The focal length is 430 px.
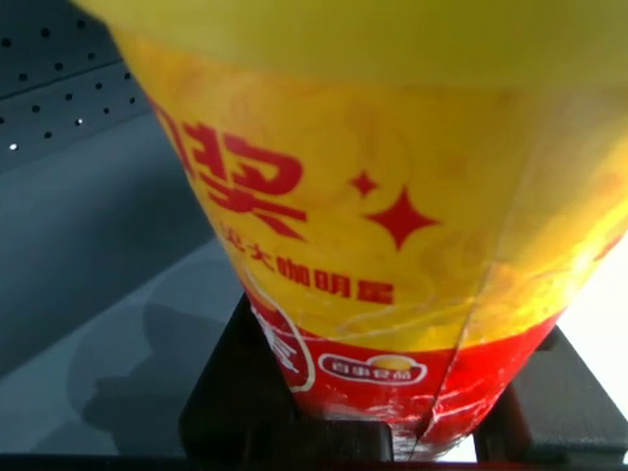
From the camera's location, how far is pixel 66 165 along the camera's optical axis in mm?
334

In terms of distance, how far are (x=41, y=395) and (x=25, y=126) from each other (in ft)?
0.626

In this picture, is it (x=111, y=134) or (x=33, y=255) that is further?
(x=111, y=134)

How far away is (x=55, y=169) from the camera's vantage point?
1.083 ft

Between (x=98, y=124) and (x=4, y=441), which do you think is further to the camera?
(x=98, y=124)

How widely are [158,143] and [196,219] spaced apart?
3.52 inches

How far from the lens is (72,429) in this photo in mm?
221

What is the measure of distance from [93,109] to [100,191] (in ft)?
0.239

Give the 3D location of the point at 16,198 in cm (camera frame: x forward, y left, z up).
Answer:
(30.7, 20.1, 2.5)

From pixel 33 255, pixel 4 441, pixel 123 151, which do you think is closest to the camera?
pixel 4 441

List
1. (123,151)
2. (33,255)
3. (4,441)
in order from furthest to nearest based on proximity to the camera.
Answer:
(123,151) → (33,255) → (4,441)

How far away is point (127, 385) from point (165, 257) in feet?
0.290

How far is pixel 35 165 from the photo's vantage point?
1.078 ft

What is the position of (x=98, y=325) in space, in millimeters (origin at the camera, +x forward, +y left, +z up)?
(259, 124, -52)

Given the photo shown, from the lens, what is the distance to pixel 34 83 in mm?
307

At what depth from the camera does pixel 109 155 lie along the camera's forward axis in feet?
1.147

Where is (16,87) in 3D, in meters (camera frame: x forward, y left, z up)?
(0.299, 0.195, 0.098)

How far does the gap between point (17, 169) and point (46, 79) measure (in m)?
0.068

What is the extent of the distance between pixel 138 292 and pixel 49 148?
0.477ft

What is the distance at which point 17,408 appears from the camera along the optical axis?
0.733 ft

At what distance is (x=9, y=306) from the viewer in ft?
0.841

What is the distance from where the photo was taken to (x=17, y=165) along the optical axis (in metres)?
0.324

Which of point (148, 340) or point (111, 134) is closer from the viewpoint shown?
point (148, 340)
